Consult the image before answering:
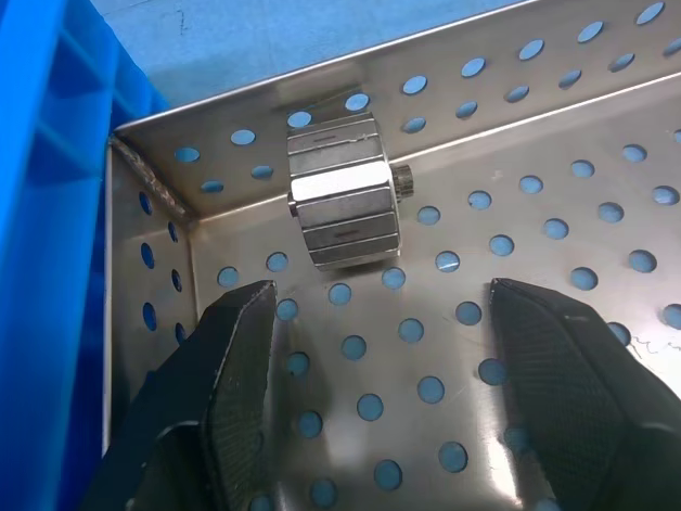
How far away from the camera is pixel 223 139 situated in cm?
10.4

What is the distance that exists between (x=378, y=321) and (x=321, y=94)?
0.187ft

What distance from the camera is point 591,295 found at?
104 millimetres

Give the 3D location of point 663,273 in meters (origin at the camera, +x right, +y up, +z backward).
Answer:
(0.080, -0.005, -0.105)

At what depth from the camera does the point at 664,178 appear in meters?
0.114

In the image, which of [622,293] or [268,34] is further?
[268,34]

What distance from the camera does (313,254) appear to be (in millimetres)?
104

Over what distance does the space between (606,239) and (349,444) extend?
0.083m

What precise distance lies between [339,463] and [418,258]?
5.4 cm

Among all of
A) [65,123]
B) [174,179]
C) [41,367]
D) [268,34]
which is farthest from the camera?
[268,34]

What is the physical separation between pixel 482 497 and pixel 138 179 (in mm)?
107

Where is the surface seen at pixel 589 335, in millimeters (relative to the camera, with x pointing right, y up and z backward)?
(42, -13, -71)

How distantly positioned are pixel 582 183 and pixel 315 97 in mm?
76

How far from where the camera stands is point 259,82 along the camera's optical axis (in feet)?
0.311

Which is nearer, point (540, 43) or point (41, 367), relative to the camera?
point (41, 367)

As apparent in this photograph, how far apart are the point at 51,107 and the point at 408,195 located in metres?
0.085

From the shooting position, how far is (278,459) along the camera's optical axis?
9.9cm

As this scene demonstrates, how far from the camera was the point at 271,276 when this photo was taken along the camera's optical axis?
118 mm

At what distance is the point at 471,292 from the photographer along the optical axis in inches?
4.28

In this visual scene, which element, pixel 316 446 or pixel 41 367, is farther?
pixel 316 446

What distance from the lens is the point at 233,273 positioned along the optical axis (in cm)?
12.0

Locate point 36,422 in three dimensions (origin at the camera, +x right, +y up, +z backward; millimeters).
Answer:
(-47, -26, -65)

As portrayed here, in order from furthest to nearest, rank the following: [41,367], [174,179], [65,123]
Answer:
[174,179], [65,123], [41,367]
